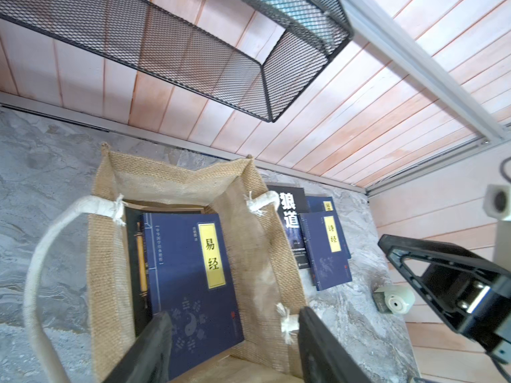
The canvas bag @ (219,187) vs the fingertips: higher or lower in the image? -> higher
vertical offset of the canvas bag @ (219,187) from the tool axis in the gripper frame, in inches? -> down by 1.9 inches
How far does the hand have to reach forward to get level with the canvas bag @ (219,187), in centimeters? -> 21.4 centimeters
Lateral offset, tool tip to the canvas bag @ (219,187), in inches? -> left by 0.8 inches
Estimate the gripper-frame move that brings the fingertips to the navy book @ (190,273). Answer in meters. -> left by 0.061 meters, down by 0.149 meters and forward by 0.166 meters
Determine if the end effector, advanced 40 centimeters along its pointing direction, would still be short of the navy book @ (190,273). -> nope
